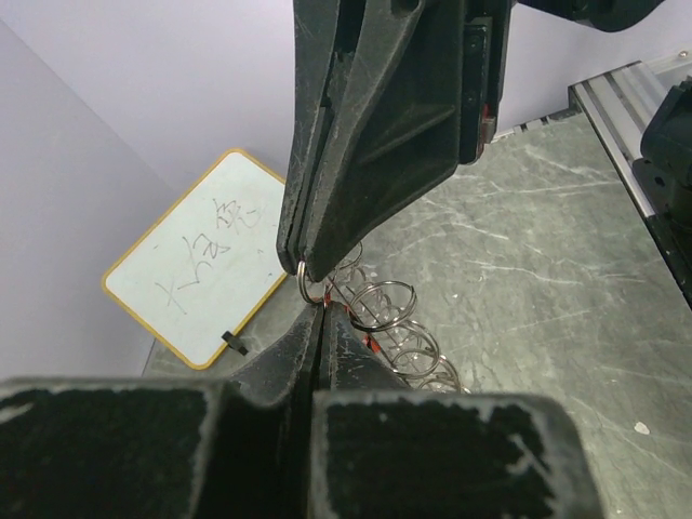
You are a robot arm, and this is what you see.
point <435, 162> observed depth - 0.158 m
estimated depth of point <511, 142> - 0.616 m
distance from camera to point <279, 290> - 0.646 m
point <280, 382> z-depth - 0.080 m
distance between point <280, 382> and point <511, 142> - 0.626 m
